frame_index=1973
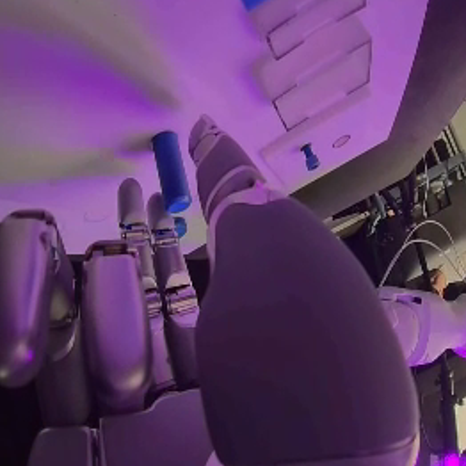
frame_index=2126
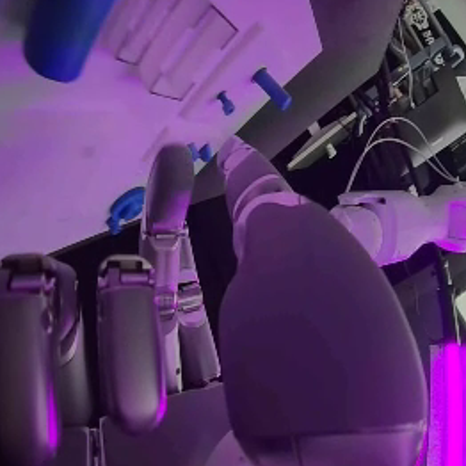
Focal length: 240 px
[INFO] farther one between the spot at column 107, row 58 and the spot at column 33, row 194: the spot at column 33, row 194
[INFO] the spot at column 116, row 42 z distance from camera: 11.6cm
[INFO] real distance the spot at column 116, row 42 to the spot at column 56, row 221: 19.6cm
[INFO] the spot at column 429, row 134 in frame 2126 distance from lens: 110.9cm
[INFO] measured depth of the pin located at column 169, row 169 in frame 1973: 12.9cm
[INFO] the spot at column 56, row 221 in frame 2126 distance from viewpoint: 23.2cm
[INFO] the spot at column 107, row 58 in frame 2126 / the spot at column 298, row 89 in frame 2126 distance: 34.5cm
